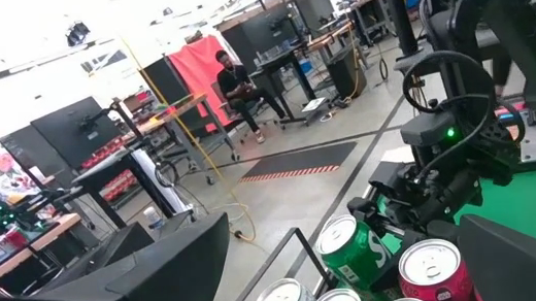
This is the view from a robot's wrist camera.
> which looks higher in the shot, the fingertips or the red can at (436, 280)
the fingertips
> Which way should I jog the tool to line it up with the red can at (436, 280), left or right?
right
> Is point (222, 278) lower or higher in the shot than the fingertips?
lower
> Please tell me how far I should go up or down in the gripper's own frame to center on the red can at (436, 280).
down by 12.5 cm
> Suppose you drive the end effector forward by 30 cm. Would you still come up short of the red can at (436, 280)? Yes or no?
no
